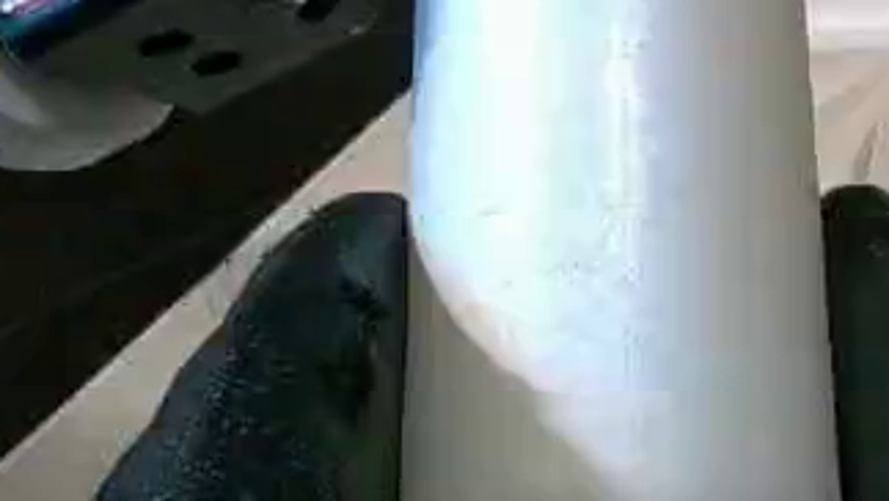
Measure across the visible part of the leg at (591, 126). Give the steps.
Real size ≈ 3.6 cm
Endpoints: (414, 126), (813, 126)
Size in the image = 813 - 414 = 399 px
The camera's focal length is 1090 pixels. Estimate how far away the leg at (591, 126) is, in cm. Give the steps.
Depth = focal length · real size / size in the image = 1090 · 3.6 / 399 = 9.8 cm
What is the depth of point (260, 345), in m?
0.08
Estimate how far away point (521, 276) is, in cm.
8.9
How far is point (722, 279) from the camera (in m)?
0.09
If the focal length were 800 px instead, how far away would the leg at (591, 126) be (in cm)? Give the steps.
Depth = focal length · real size / size in the image = 800 · 3.6 / 399 = 7.2 cm
